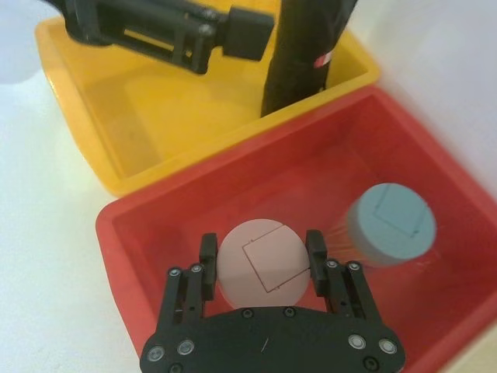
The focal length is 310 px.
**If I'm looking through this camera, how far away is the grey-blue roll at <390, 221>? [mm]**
185 millimeters

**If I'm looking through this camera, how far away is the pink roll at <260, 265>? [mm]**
165 millimeters

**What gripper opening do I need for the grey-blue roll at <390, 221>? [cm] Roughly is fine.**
5 centimeters

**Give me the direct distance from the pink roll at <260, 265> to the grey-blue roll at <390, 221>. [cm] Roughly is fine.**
8 centimeters

